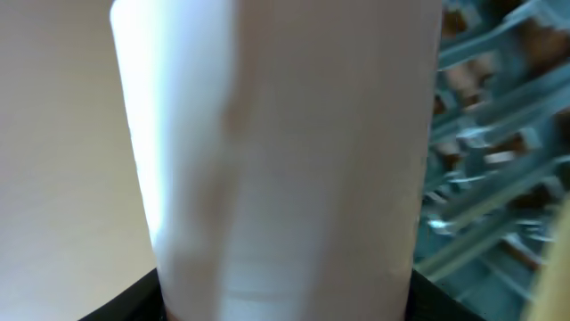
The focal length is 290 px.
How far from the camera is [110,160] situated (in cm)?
53.1

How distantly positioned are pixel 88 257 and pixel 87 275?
0.061m

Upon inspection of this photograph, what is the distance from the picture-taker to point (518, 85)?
157 millimetres

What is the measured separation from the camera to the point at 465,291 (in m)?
0.219

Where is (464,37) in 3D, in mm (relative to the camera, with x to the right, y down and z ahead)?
(108, -72, 170)

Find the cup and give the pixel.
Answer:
(285,160)

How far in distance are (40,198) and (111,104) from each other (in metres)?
0.217

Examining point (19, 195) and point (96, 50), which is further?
point (19, 195)

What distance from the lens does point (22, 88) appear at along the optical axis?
40.8 cm

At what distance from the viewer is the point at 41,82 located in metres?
0.415

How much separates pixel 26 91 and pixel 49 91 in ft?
0.086

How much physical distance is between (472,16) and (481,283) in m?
0.189

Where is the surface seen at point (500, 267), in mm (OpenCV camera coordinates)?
(163, 81, 213)

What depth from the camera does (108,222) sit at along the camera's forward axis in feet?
1.981

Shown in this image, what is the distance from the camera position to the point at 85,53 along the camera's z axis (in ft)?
1.384

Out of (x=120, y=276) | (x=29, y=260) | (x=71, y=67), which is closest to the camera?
(x=71, y=67)

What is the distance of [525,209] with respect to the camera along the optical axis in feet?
0.592

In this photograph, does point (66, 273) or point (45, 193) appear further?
point (66, 273)
